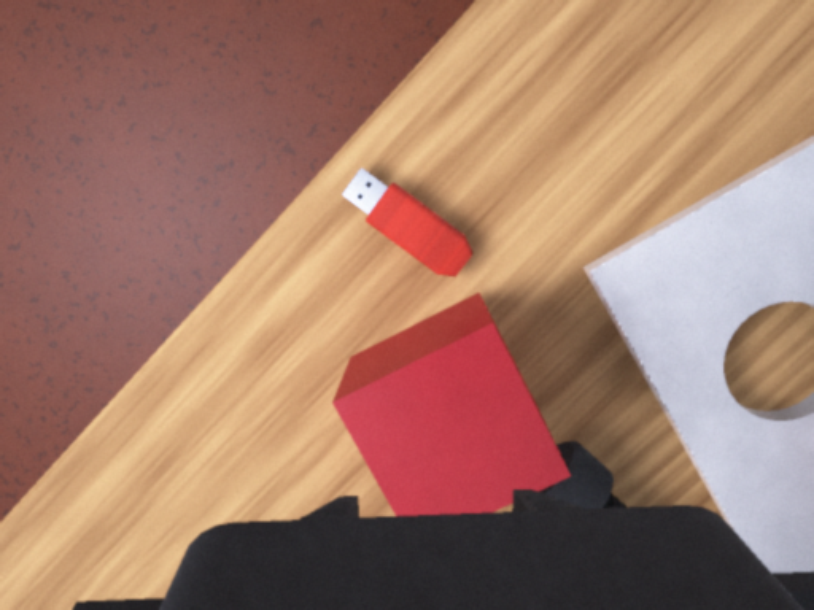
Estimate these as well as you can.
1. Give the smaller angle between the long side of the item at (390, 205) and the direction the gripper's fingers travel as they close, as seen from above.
38°
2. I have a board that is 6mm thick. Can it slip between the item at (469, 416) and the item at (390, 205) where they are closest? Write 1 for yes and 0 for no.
1
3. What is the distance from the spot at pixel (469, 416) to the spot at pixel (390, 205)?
81mm
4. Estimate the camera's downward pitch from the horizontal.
79°
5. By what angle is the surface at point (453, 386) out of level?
0°
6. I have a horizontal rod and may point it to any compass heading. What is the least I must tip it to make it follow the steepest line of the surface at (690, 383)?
0°
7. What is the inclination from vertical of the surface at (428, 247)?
90°
